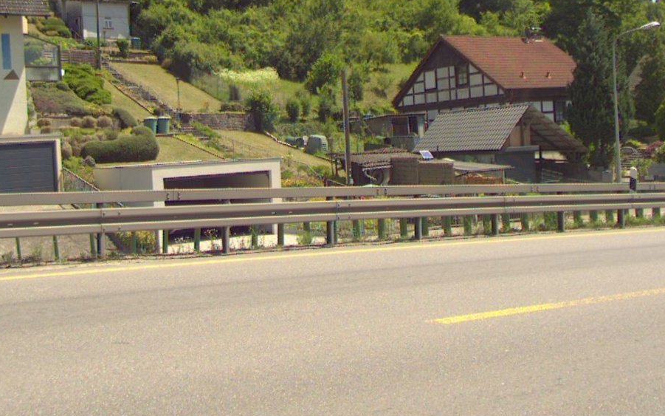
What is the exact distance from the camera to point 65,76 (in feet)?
127

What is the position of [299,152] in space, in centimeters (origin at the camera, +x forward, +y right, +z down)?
(3923, -184, -284)

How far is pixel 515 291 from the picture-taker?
817 centimetres

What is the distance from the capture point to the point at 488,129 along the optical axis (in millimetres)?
39636

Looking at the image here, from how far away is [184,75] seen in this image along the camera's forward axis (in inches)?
2081

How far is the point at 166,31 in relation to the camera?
5635cm

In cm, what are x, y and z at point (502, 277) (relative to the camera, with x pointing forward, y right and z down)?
(905, 193, 75)

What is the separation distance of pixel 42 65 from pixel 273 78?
880 inches

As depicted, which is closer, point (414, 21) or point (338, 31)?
point (338, 31)

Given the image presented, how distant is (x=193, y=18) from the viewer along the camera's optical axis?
60.9 meters

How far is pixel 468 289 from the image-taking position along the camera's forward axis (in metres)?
8.21

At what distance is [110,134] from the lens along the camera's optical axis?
32580mm

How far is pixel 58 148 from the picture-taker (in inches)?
1220

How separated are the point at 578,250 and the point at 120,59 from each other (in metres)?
48.1

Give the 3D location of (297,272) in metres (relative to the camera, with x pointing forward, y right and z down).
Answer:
(8.54, -0.43, 0.71)

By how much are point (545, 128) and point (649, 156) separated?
8166 millimetres

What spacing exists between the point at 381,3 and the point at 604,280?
7411 centimetres

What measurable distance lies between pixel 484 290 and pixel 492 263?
1.96 m

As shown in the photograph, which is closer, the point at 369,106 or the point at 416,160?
the point at 416,160

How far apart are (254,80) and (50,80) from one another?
20821mm

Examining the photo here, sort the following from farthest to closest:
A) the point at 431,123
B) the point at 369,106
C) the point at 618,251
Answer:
1. the point at 369,106
2. the point at 431,123
3. the point at 618,251

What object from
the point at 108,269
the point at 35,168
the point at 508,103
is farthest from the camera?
the point at 508,103

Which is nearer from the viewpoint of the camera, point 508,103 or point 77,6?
point 508,103
